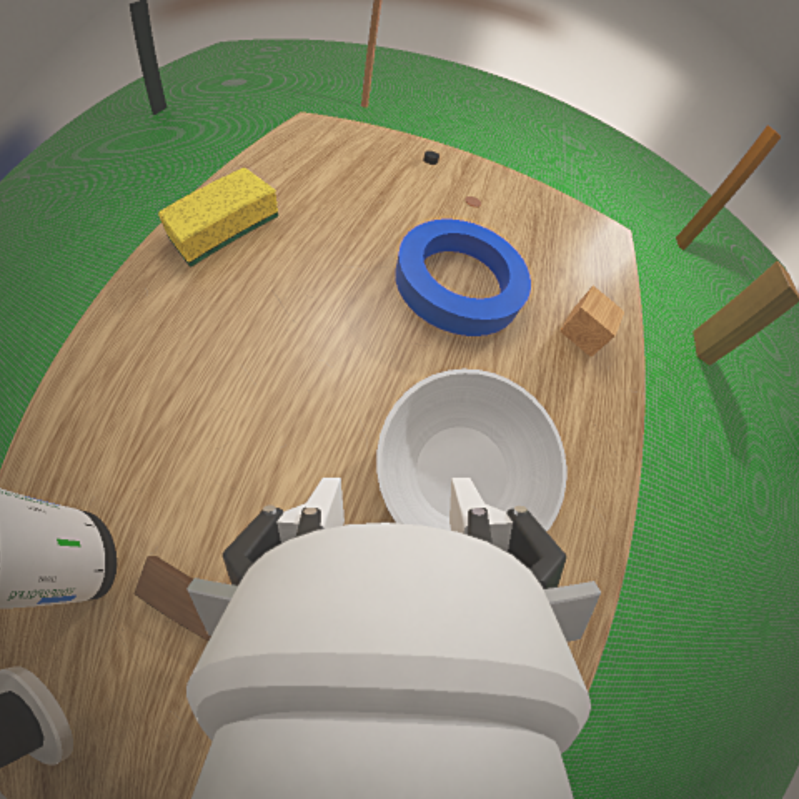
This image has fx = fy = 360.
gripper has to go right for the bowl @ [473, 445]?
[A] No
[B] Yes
[B] Yes
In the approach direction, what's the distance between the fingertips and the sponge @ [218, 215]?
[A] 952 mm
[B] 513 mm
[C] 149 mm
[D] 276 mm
[C] 149 mm
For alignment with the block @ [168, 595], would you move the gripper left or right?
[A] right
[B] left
[B] left
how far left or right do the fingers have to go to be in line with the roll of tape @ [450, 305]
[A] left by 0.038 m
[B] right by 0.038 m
[B] right by 0.038 m
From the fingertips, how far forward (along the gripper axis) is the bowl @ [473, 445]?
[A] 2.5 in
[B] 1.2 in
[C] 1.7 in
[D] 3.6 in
[D] 3.6 in
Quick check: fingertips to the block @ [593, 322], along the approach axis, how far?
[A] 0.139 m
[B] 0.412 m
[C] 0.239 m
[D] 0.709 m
[A] 0.139 m
